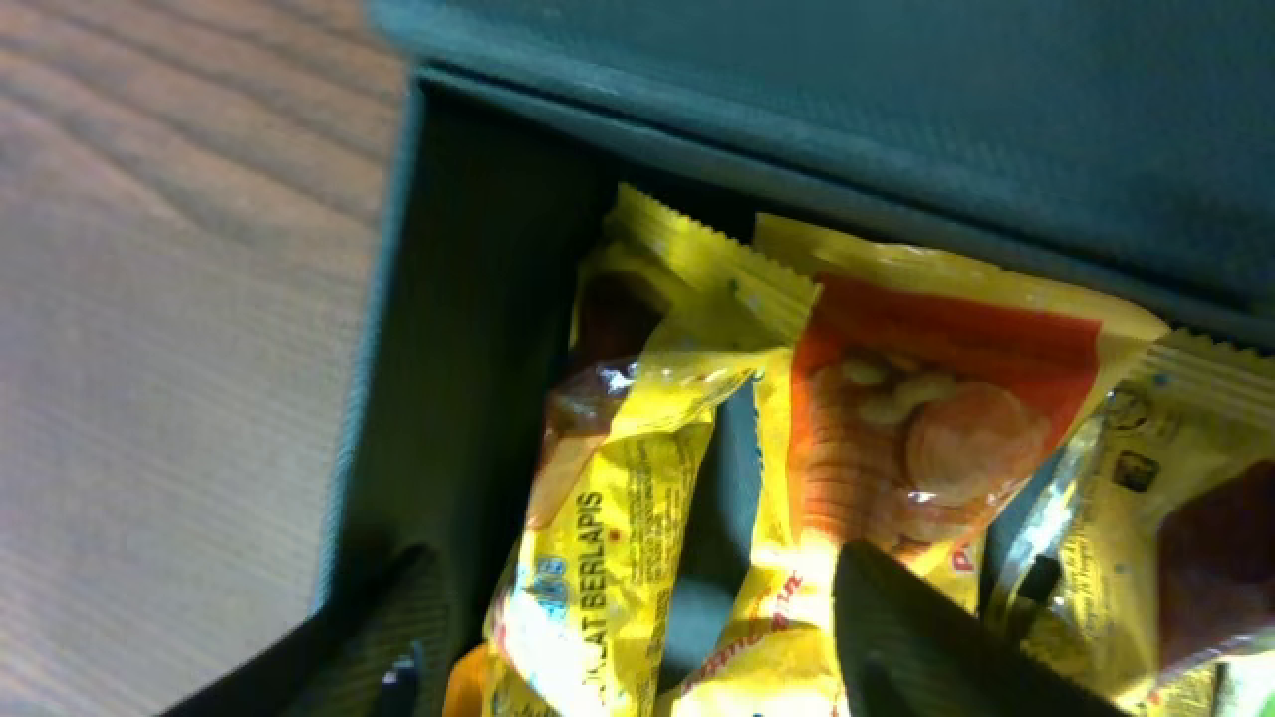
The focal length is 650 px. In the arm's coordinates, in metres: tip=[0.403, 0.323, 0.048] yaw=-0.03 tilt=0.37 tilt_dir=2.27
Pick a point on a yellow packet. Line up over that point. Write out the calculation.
Yellow packet: at (596, 538)
Going straight down, the gripper lands at: (662, 530)
Offset right in the picture ≈ -0.011 m
Offset up in the picture ≈ 0.000 m
Picture right, in the arm's axes = (cos(yaw), sin(yaw)) = (cos(-0.03), sin(-0.03)) = (1.000, -0.030)
Picture up, in the arm's axes = (-sin(yaw), cos(yaw)) = (0.030, 1.000)
Move = offset right × picture right + offset up × picture up = -0.011 × (1.000, -0.030) + 0.000 × (0.030, 1.000) = (-0.011, 0.000) m
Target = tip + move = (0.403, 0.323) + (-0.011, 0.000) = (0.392, 0.323) m
Length of the move = √((-0.011)² + 0.000²) = 0.011 m
Already lined up (within 0.02 m)? 0.011 < 0.02, so yes
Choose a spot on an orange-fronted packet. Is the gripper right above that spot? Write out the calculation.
Orange-fronted packet: at (937, 439)
Going straight down, the gripper lands at: (662, 530)
Offset right in the picture ≈ 0.044 m
Offset up in the picture ≈ 0.020 m
Picture right, in the arm's axes = (cos(yaw), sin(yaw)) = (cos(-0.03), sin(-0.03)) = (1.000, -0.030)
Picture up, in the arm's axes = (-sin(yaw), cos(yaw)) = (0.030, 1.000)
Move = offset right × picture right + offset up × picture up = 0.044 × (1.000, -0.030) + 0.020 × (0.030, 1.000) = (0.045, 0.019) m
Target = tip + move = (0.403, 0.323) + (0.045, 0.019) = (0.448, 0.342) m
Length of the move = √(0.045² + 0.019²) = 0.049 m
Lined up (within 0.02 m)? 0.049 ≥ 0.02, so no
